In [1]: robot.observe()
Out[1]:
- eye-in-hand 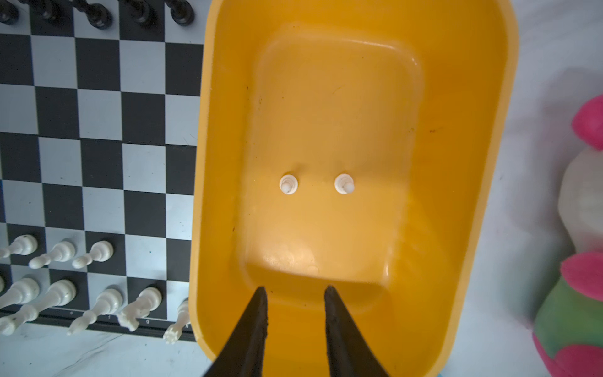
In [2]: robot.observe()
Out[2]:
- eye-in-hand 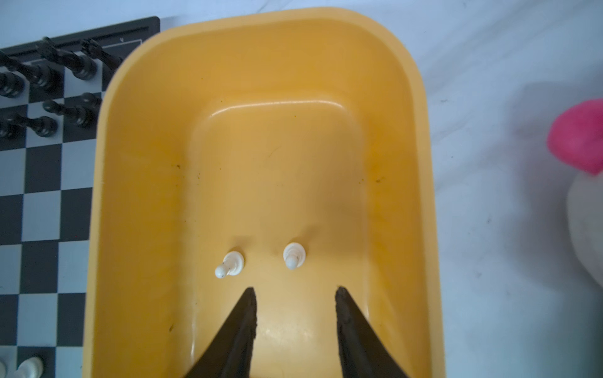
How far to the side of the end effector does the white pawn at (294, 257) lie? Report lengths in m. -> The off-center distance of the white pawn at (294, 257) from the gripper centerline is 0.002 m to the right.
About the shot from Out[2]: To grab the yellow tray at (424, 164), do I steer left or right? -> The side of the gripper that the yellow tray at (424, 164) is on is the right.
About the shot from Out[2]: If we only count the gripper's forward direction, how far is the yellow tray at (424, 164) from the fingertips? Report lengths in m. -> The axial distance from the jaws to the yellow tray at (424, 164) is 0.019 m.
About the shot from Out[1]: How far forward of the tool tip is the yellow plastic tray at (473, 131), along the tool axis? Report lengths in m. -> The approach depth from the fingertips to the yellow plastic tray at (473, 131) is about 0.059 m.
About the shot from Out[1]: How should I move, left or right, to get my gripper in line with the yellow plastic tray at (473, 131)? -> Measured against the claw, the yellow plastic tray at (473, 131) lies right.
